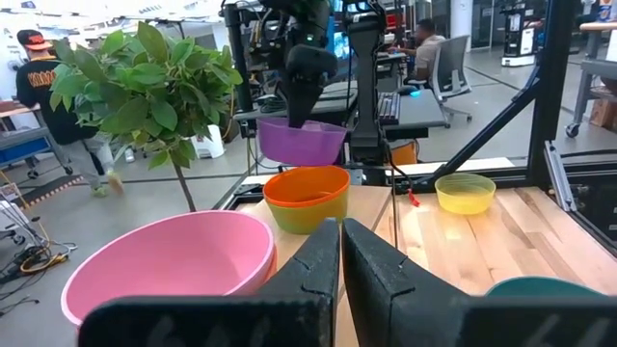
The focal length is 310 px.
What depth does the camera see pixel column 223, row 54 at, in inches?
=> 18.2
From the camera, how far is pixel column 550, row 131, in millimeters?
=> 651
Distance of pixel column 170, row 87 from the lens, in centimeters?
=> 38.1
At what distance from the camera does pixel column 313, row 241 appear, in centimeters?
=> 8.5
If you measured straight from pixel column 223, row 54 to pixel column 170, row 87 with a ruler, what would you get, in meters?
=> 0.116
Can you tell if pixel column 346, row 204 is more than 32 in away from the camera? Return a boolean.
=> false
